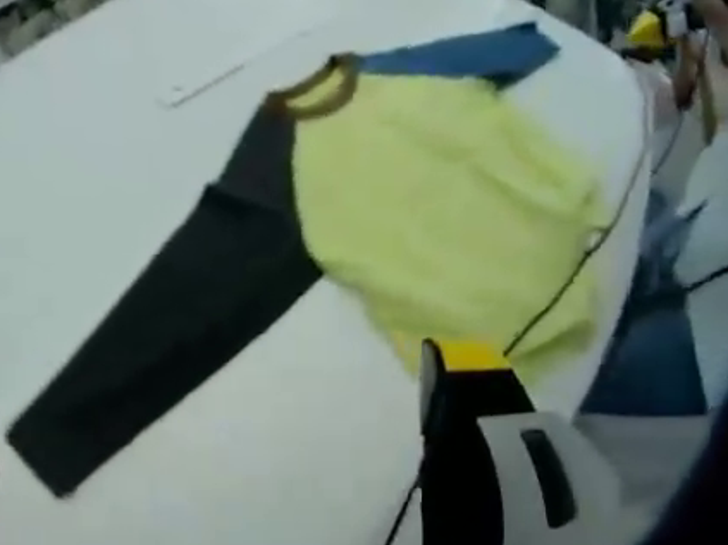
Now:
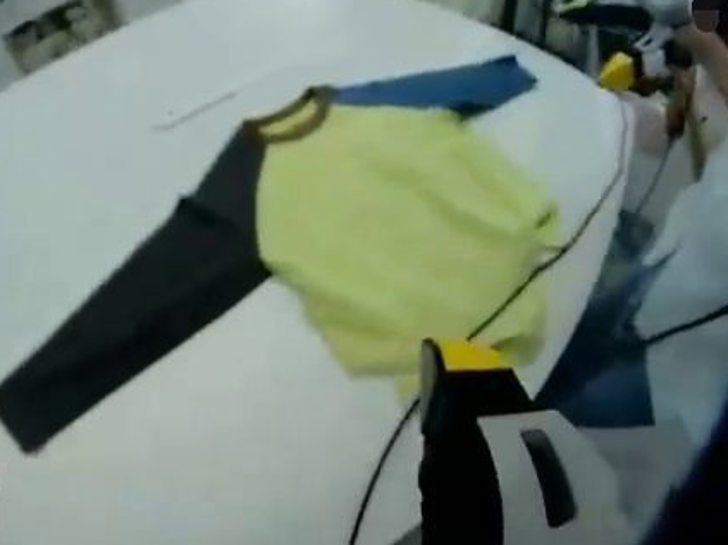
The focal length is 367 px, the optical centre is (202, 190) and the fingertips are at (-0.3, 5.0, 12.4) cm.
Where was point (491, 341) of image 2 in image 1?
[550, 332]
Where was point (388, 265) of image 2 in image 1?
[443, 254]
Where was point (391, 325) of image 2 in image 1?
[455, 322]
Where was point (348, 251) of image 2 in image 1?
[403, 240]
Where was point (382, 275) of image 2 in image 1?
[439, 266]
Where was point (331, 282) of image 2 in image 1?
[387, 276]
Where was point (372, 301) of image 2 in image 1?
[432, 295]
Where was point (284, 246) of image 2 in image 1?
[331, 237]
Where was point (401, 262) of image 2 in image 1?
[457, 249]
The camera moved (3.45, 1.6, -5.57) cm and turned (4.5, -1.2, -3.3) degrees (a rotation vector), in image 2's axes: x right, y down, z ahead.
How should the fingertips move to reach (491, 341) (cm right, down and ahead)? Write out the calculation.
Same point in image 1: (550, 332)
Lens distortion: too large to triangulate
Estimated depth: about 21.2 cm
Right of the camera: about 23.8 cm
Down from the camera: about 12.5 cm
Offset = (right, down, depth) - fingertips = (23.8, 12.5, 21.2) - (-0.3, 5.0, 12.4) = (24.1, 7.5, 8.8) cm
Would closing now pinch that exact spot? no
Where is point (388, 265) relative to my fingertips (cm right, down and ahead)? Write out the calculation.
Same point in image 1: (443, 254)
Lens distortion: too large to triangulate
Estimated depth: about 29.8 cm
Right of the camera: about 16.9 cm
Down from the camera: about 6.9 cm
Offset = (right, down, depth) - fingertips = (16.9, 6.9, 29.8) - (-0.3, 5.0, 12.4) = (17.2, 1.9, 17.4) cm
Would closing now pinch that exact spot? no
